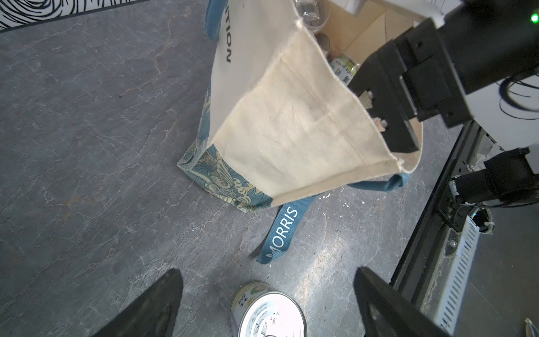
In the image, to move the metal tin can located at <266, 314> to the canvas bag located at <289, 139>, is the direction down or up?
up
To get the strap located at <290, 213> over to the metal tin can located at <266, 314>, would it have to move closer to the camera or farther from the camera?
closer
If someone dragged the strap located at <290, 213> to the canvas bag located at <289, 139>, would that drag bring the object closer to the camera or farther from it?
closer
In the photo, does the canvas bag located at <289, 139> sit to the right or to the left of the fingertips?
right
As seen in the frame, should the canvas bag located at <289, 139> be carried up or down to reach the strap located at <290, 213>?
down
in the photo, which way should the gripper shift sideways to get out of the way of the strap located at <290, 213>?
left
